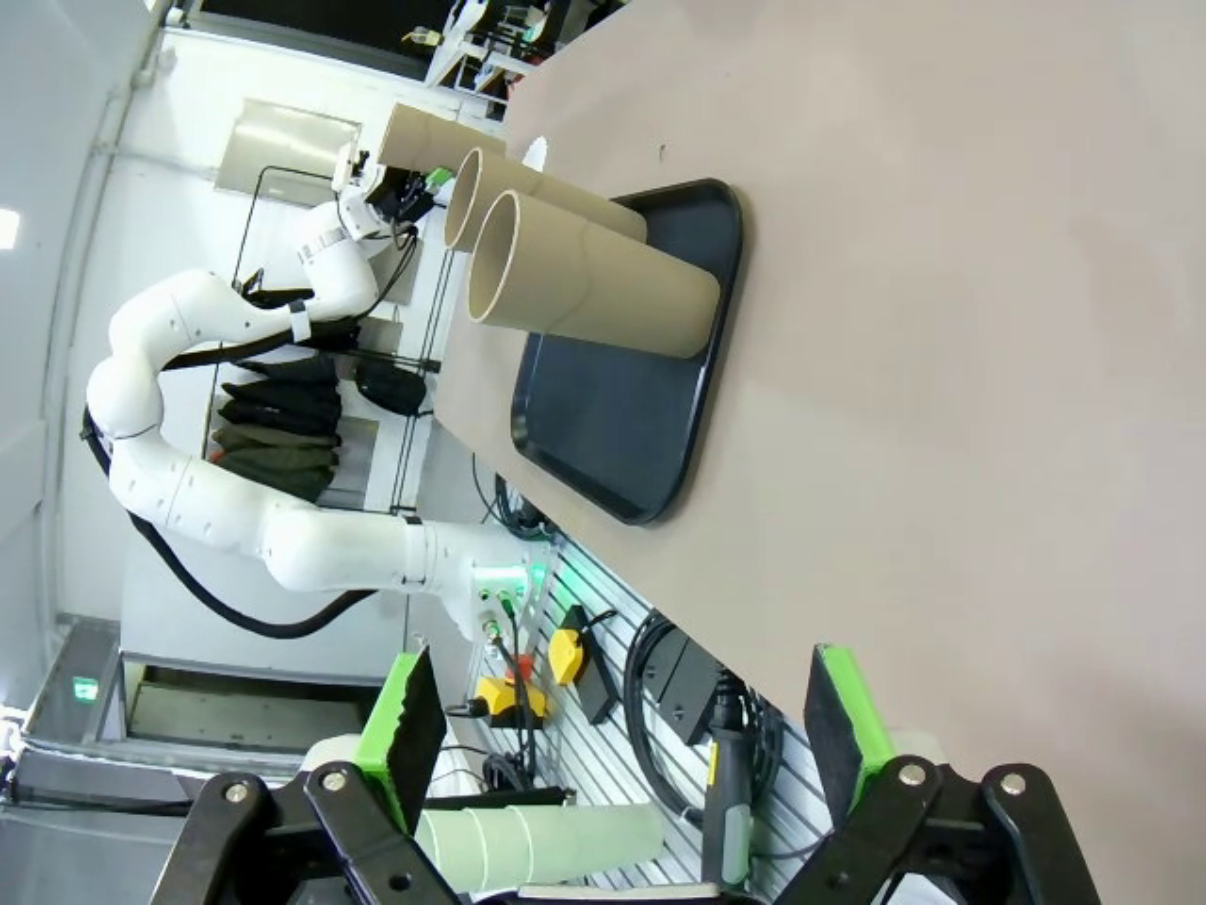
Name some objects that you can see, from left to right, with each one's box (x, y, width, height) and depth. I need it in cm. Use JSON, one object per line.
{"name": "beige cup", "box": [377, 104, 128, 69], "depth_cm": 77.4}
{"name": "beige cup", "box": [445, 147, 201, 104], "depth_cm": 47.4}
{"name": "beige cup", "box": [467, 190, 253, 168], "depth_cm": 38.2}
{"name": "black tray", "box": [511, 179, 231, 345], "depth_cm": 56.6}

